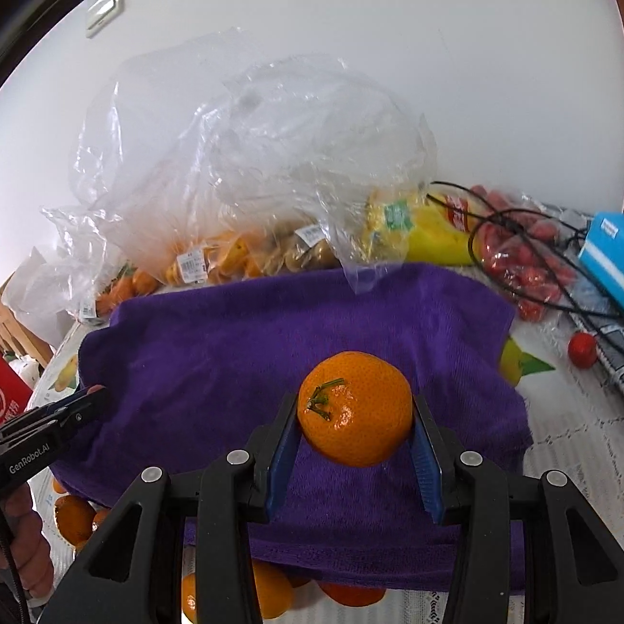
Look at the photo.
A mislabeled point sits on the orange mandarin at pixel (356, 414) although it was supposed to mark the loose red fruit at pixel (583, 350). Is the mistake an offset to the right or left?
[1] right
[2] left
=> 2
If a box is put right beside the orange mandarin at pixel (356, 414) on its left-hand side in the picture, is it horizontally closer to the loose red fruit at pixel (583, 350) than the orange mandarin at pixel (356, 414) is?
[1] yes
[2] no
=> 2
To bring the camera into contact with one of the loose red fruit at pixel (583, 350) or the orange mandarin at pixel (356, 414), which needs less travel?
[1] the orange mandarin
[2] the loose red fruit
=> 1
